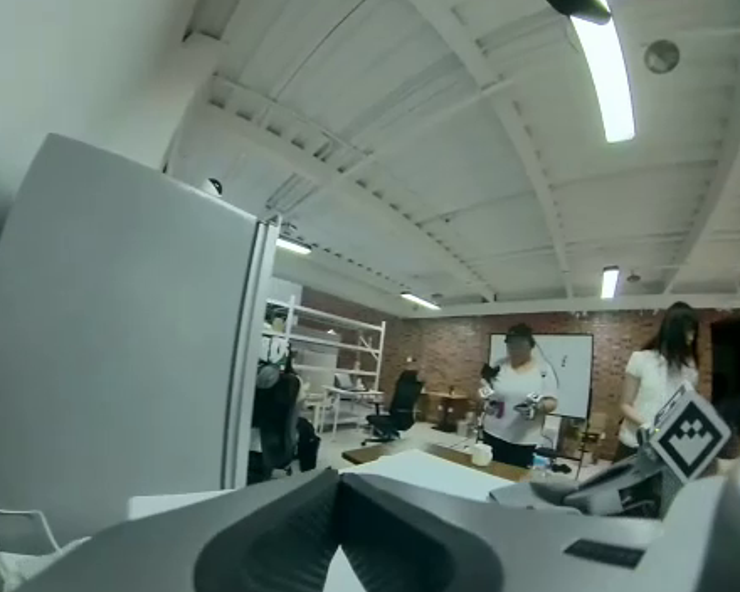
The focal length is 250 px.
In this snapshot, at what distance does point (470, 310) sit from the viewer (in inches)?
224.94

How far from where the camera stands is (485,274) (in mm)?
4889

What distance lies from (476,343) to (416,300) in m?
1.734

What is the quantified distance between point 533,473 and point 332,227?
3.739 metres

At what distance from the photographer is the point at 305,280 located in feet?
15.029

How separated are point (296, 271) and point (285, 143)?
2.545m

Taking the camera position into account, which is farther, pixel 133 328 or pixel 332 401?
pixel 332 401

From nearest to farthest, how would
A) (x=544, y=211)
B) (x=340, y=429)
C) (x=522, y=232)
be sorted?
1. (x=544, y=211)
2. (x=522, y=232)
3. (x=340, y=429)

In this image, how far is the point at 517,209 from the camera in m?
2.814

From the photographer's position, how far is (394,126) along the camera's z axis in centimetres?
201.5

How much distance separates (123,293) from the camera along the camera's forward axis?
1.203 ft

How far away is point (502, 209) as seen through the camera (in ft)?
9.445

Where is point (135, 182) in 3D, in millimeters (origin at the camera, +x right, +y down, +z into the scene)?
(-478, -267, 395)

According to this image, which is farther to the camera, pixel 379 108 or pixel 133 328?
pixel 379 108

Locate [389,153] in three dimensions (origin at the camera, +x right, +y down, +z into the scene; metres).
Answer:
(0.203, -1.352, 2.339)

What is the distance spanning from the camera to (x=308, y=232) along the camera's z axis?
4005mm

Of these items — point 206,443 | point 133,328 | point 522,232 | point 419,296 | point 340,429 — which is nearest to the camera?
point 133,328

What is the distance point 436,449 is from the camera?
1293 mm

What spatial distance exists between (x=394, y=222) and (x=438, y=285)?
2.722m

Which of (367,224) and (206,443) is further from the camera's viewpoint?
(367,224)

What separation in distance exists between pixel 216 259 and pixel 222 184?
2.992m

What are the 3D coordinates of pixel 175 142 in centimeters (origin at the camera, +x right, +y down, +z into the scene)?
(-108.2, -96.3, 115.8)

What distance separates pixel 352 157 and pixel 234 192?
1675 mm
